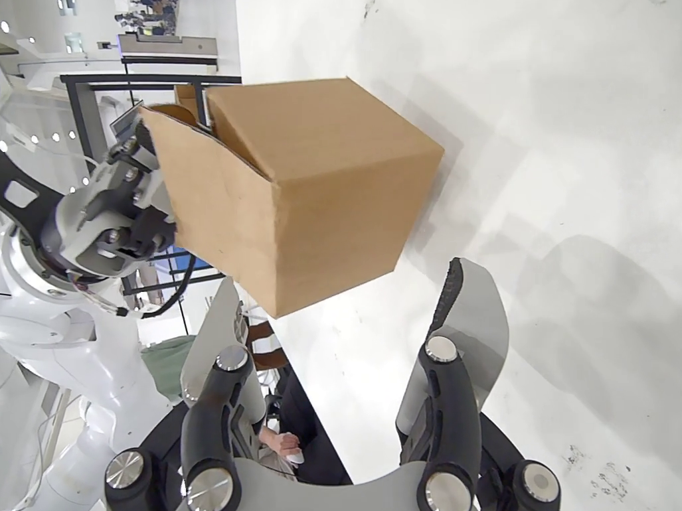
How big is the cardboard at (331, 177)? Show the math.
Physical span ≈ 13.3 cm
Opposite edges: (177, 220), (442, 148)
Apparent span = √((442 − 177)² + (220 − 148)²) = 275 px
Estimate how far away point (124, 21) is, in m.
3.905
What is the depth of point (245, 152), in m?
0.117
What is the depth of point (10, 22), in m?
3.559
